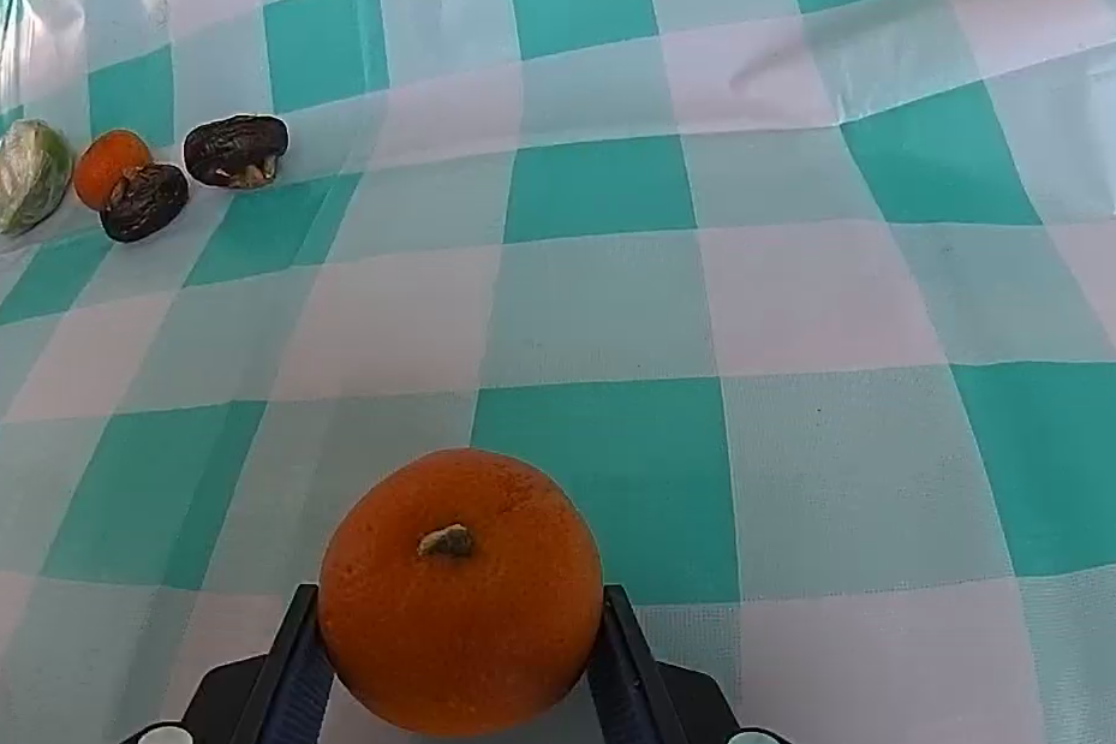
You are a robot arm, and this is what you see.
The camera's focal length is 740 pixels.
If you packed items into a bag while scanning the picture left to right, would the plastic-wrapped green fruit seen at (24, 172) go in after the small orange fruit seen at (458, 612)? no
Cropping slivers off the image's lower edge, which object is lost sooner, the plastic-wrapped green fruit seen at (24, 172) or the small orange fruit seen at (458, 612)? the small orange fruit
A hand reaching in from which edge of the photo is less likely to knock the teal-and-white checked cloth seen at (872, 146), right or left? left
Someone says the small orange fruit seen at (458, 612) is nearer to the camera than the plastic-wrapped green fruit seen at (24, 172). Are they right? yes
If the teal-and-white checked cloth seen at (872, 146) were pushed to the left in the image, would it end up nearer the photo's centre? yes
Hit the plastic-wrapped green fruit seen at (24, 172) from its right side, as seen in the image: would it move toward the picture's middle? no
